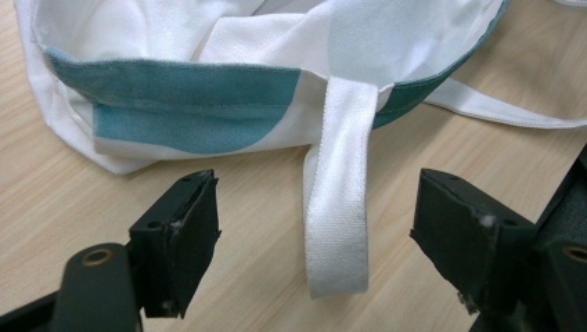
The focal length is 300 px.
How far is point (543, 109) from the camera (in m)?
0.215
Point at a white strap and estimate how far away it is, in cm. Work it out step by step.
Position in the image: (335, 163)
Opposite edges: (332, 293), (343, 79)
Span in the image = sqrt((343 - 332)**2 + (293 - 79)**2) = 214 px
Physical span ~ 8.9 cm
Distance from the camera = focal length * physical span / span in the image = 300 * 8.9 / 214 = 12.5 cm
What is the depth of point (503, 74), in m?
0.226
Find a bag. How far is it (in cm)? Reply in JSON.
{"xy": [176, 79], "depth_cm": 11.8}
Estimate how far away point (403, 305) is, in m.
0.155
